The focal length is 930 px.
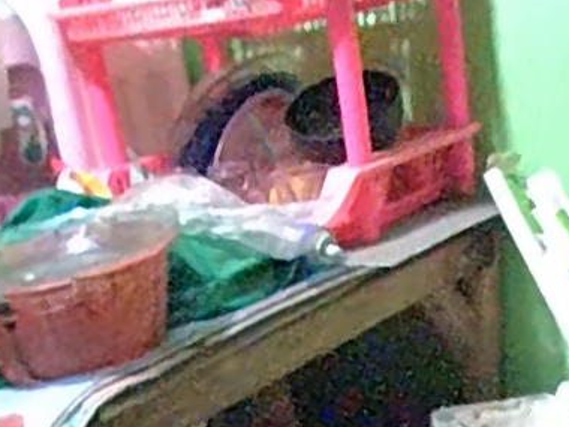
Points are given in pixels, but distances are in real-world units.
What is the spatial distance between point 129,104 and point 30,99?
13.4 cm

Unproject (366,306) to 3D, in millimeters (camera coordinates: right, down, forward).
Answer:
(91, 103, 1019)

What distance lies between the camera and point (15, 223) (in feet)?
3.174

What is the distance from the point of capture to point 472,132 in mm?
1198

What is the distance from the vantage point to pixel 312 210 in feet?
3.269

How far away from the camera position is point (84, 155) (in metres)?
1.321

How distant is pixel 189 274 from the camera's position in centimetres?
90.0

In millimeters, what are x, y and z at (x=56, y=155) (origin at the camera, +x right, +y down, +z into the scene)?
(-311, -78, 1334)

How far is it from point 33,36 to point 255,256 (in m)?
0.509

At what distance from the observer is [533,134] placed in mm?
1177

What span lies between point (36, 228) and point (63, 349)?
182 mm

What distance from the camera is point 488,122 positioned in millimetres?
1211

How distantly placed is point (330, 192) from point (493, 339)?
1.242 ft

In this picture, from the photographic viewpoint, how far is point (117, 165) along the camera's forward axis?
1290 millimetres

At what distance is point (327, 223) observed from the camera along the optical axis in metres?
0.999

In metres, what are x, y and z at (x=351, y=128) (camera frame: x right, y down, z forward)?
(0.076, -0.095, 1.049)

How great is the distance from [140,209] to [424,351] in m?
0.453
